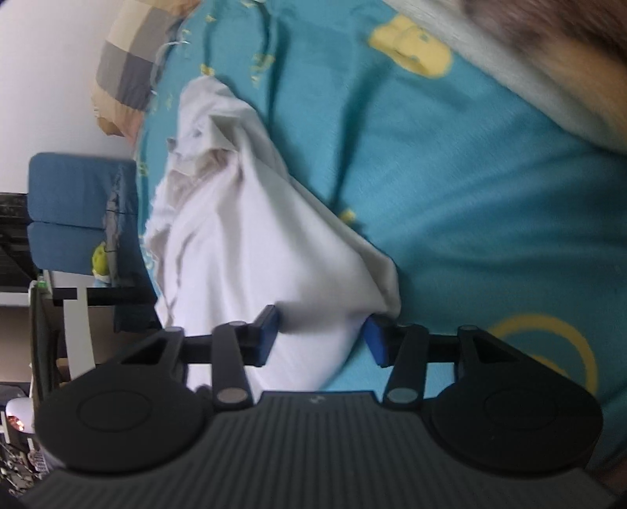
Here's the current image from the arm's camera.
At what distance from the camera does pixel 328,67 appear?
roughly 21.7 centimeters
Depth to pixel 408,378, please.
roughly 6.5 centimeters
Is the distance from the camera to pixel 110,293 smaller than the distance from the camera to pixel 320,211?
no
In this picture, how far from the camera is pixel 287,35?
roughly 26.4 centimeters
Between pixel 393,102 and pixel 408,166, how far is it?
roughly 5.1 centimeters
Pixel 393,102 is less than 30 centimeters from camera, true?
yes
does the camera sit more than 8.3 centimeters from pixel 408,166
yes
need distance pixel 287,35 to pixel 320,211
roughly 23.6 centimeters
